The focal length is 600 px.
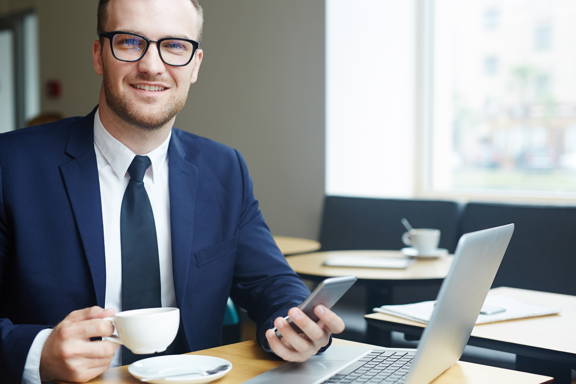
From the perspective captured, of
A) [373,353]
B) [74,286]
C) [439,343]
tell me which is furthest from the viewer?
[74,286]

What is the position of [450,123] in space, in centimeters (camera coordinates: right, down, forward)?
(102, -43, 381)

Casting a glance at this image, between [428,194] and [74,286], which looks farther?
[428,194]

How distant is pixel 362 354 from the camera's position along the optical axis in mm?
1012

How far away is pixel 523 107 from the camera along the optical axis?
11.3 ft

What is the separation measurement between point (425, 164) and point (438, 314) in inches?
128

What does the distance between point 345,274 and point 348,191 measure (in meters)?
1.81

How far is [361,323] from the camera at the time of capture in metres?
2.70

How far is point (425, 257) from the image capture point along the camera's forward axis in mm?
2477

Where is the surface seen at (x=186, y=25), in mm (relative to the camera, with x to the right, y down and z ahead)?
(-226, -372, 1348)

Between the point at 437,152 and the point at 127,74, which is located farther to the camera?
the point at 437,152

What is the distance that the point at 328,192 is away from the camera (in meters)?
3.78

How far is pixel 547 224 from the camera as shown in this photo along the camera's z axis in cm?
277

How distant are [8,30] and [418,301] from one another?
5108mm

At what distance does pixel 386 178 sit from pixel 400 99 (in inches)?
20.4

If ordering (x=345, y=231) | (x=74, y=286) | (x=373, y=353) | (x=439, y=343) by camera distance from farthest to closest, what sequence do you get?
(x=345, y=231)
(x=74, y=286)
(x=373, y=353)
(x=439, y=343)

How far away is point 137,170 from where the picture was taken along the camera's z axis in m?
1.30

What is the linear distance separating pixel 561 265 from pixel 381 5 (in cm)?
198

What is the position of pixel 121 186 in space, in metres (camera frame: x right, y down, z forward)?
(-0.37, -0.01, 1.32)

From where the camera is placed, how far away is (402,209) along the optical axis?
3319 mm

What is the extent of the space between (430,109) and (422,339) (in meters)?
3.33

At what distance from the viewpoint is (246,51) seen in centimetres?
411

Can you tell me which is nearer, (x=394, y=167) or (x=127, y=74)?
(x=127, y=74)
